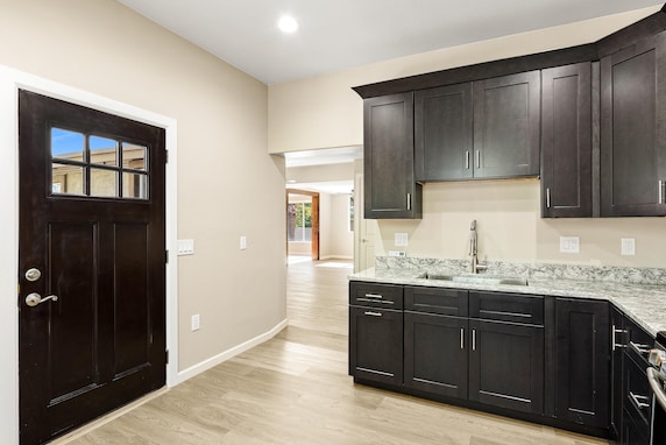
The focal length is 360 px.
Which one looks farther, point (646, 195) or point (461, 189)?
point (461, 189)

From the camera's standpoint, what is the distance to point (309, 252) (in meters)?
13.2

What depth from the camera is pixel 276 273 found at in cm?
438

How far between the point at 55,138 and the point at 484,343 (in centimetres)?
309

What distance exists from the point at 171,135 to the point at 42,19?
1021 millimetres

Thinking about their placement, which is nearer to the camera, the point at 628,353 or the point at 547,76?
the point at 628,353

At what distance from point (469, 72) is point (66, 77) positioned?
2787 millimetres

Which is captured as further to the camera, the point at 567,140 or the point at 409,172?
the point at 409,172

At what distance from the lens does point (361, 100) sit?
3605 mm

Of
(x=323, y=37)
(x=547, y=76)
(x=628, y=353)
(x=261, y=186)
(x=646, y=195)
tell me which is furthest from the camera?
(x=261, y=186)

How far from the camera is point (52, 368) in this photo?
2261 millimetres

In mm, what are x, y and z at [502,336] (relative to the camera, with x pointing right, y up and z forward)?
(1162, -778, 2386)

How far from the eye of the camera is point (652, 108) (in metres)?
2.08

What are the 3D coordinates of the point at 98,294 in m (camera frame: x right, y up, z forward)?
(-1.60, -0.49, 2.51)

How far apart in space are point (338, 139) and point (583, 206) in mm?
2273

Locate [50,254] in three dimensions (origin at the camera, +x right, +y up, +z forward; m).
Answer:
(-1.72, -0.20, 2.25)

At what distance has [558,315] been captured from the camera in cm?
222

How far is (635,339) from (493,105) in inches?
70.4

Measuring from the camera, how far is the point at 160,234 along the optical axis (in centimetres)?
294

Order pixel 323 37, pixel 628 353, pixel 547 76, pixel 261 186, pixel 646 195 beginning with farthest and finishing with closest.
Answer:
pixel 261 186 > pixel 323 37 > pixel 547 76 > pixel 646 195 > pixel 628 353

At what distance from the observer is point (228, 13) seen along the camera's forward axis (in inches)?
109

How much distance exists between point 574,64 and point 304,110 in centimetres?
251

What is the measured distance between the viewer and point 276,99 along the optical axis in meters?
4.14
